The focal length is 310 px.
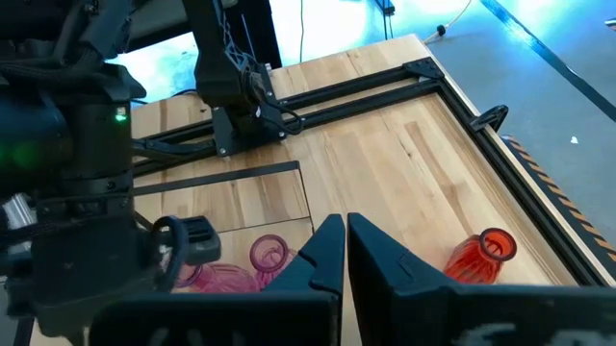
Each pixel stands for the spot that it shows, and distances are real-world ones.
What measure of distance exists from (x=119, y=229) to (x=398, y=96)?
0.52 meters

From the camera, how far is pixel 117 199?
0.20 meters

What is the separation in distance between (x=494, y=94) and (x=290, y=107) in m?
1.56

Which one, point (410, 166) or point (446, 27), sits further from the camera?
point (446, 27)

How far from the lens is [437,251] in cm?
44.0

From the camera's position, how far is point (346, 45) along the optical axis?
2025 millimetres

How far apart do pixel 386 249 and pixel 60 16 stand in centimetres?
20.7

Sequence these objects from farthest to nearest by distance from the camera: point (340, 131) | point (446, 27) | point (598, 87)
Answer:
1. point (446, 27)
2. point (598, 87)
3. point (340, 131)

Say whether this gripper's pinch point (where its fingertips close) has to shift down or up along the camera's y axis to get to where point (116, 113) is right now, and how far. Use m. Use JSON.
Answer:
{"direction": "up", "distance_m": 0.056}

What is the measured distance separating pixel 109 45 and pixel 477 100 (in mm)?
1857

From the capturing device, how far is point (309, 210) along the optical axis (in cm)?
49.4

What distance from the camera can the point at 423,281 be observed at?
0.06 m

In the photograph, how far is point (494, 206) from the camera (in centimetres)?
46.8

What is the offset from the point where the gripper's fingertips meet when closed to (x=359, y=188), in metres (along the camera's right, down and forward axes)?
(0.063, 0.006, 0.396)

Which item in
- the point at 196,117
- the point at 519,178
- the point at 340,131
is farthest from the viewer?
the point at 196,117

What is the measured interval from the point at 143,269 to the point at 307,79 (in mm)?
534

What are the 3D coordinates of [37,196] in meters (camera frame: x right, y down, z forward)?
(-0.162, 0.014, 0.181)

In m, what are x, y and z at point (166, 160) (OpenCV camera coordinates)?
(-0.259, -0.022, 0.547)

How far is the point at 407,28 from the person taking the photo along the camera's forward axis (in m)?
2.09

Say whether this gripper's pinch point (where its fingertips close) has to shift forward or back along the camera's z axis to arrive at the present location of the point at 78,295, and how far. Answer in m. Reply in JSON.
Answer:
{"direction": "forward", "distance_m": 0.060}

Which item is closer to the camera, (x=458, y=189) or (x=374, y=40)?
(x=458, y=189)

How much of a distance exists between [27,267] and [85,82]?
0.427ft

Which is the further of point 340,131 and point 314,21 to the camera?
point 314,21

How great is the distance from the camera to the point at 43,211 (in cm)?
18.5

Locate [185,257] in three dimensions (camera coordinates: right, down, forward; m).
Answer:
(-0.098, 0.063, 0.235)

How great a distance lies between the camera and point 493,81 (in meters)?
1.77

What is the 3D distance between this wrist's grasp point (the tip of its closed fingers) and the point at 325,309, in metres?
0.07
